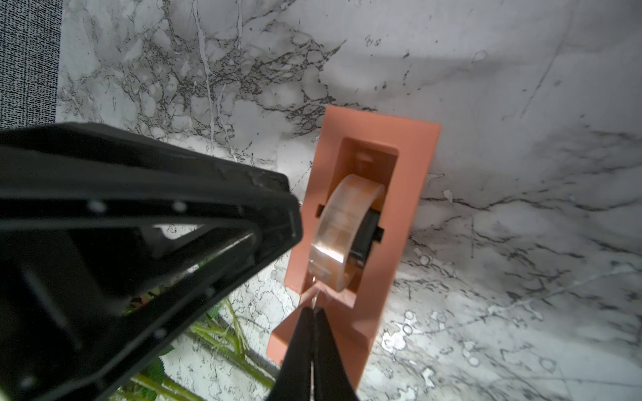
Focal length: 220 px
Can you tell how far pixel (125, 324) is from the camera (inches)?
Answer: 2.4in or so.
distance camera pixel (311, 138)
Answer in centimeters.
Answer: The depth is 16.2cm.
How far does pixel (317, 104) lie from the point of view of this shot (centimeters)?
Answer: About 15.9cm from the camera.
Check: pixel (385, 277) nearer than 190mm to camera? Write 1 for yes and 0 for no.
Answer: 1
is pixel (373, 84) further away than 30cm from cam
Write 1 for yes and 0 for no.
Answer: 0
